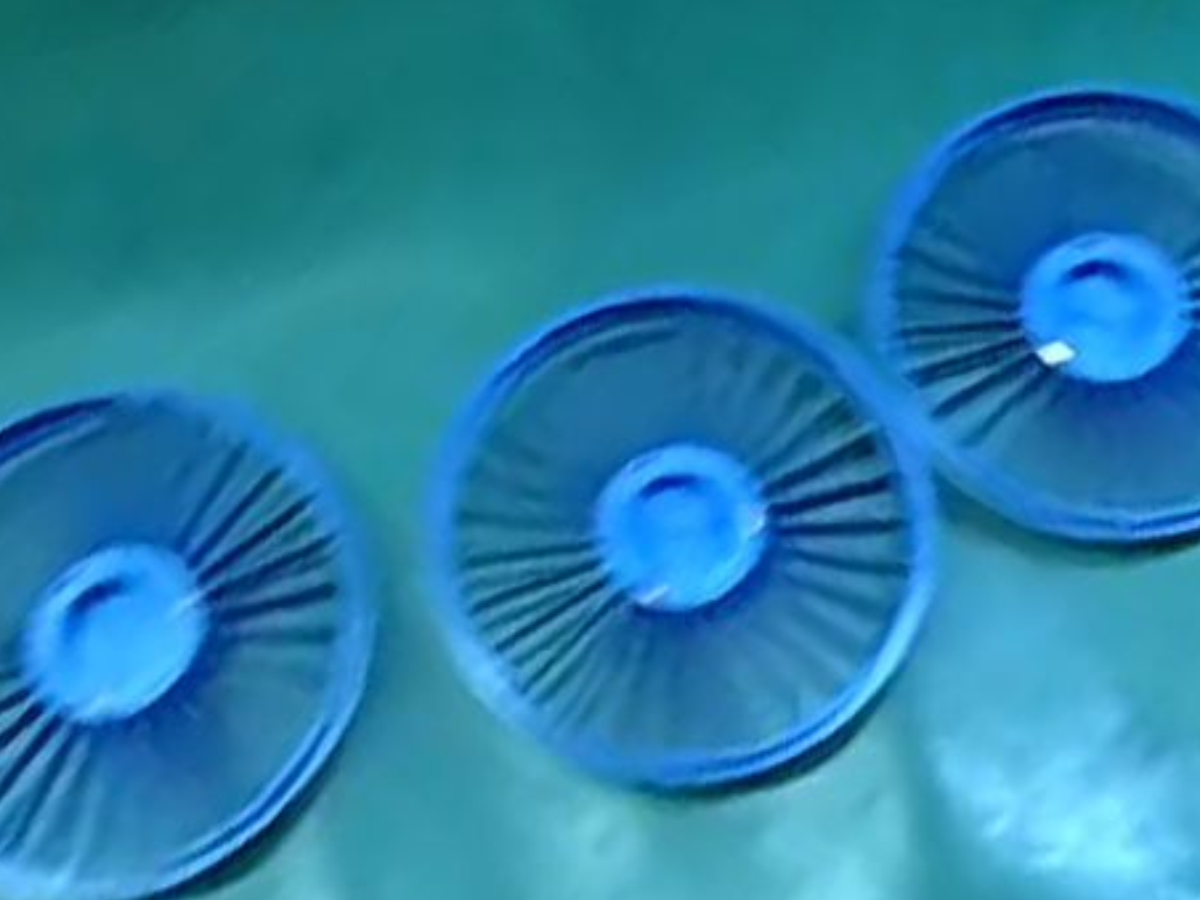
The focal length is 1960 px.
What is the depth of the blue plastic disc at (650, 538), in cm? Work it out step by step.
Edges: (428, 535), (935, 535)
Physical span ≈ 9.2 cm
Span in the image = 935 - 428 = 507 px
Distance = focal length × physical span / span in the image = 1960 × 9.2 / 507 = 35.6 cm
